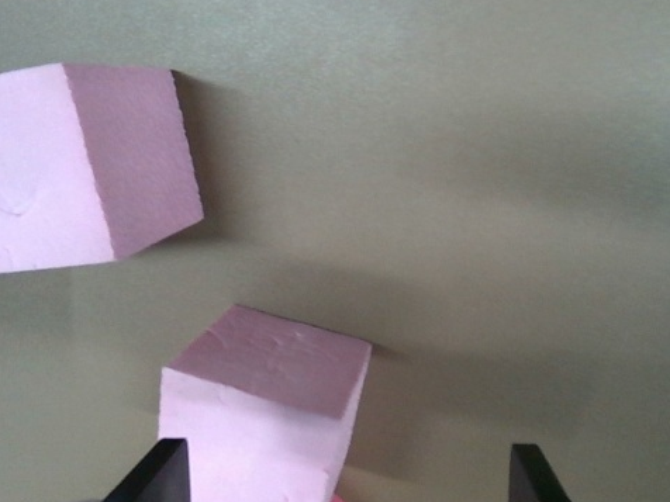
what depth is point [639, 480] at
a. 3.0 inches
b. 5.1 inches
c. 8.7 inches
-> c
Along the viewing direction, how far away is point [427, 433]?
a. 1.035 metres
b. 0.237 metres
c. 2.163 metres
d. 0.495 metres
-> b
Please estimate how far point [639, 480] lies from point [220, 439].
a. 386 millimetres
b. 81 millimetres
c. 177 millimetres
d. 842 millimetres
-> c
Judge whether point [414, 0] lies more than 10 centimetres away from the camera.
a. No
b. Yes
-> b
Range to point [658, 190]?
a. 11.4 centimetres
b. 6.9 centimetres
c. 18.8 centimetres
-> c
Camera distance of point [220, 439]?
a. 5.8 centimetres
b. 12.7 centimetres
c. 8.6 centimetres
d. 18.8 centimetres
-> d
